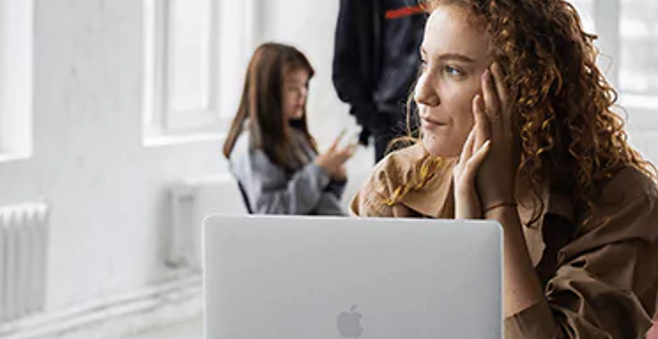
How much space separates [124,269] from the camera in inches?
277

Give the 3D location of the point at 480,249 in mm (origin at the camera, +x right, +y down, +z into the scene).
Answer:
(155, 83, 1883)

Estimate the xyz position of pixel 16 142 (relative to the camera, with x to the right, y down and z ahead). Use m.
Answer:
(-1.08, -0.10, 6.28)

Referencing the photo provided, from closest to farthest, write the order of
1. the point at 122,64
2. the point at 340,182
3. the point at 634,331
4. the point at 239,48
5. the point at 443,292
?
the point at 443,292 < the point at 634,331 < the point at 340,182 < the point at 122,64 < the point at 239,48

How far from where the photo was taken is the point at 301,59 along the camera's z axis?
5.52 meters

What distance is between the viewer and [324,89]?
28.7ft

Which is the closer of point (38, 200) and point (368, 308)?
point (368, 308)

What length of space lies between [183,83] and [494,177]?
18.2 feet

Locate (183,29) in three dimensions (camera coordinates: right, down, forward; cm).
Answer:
(-63, -61, 793)

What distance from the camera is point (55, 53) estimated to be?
6.42 meters

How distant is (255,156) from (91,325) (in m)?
1.45

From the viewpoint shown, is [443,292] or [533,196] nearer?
[443,292]

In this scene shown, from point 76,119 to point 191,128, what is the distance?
1384 mm

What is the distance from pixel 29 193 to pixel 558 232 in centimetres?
403

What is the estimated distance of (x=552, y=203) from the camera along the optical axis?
2.48 m

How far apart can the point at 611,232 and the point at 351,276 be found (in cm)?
57

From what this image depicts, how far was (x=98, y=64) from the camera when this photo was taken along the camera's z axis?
6754mm

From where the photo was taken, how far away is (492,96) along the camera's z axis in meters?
2.49

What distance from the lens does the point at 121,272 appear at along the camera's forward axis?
7.00m

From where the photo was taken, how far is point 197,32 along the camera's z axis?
8102mm

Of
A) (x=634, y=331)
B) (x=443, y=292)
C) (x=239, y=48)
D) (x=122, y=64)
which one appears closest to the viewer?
(x=443, y=292)

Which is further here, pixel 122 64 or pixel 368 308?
pixel 122 64

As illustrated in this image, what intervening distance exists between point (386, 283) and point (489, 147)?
1.98 ft
